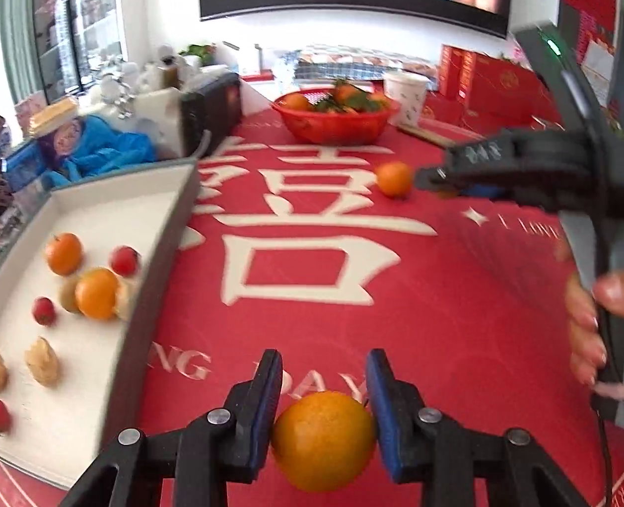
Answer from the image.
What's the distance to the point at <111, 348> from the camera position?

6.2 in

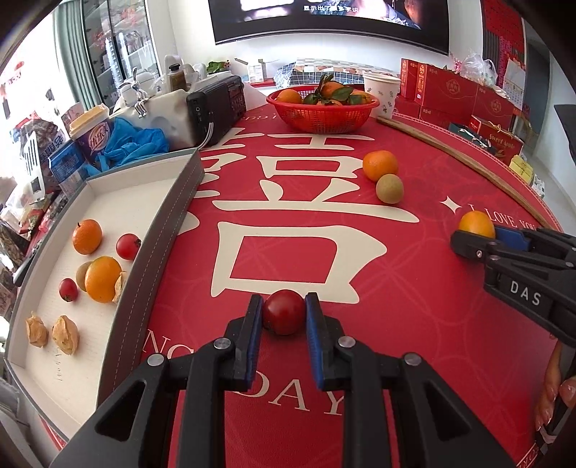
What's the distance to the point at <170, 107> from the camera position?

9.3 in

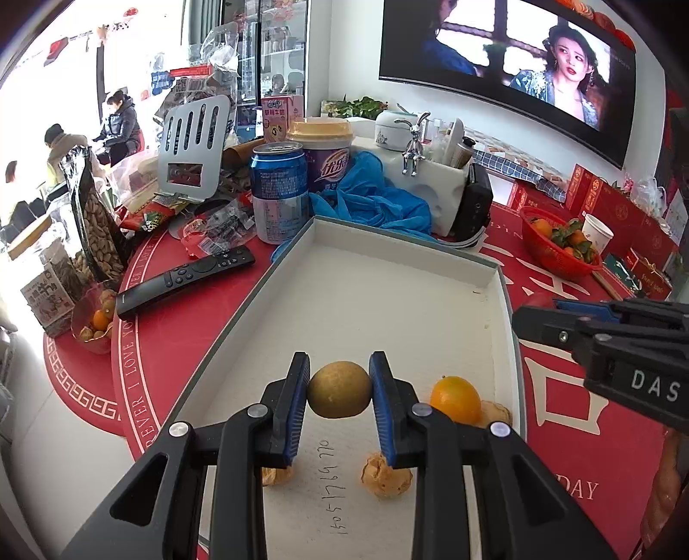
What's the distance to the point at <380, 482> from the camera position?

4.4 in

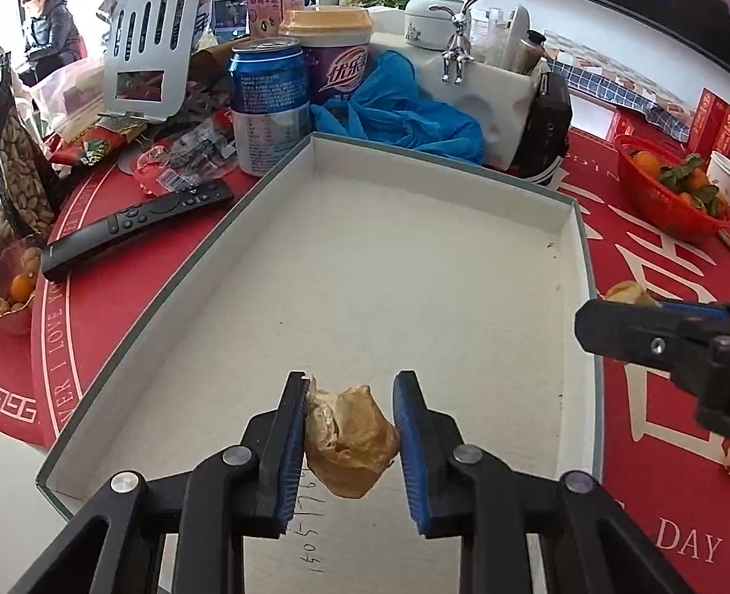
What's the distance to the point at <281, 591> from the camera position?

4.3 in

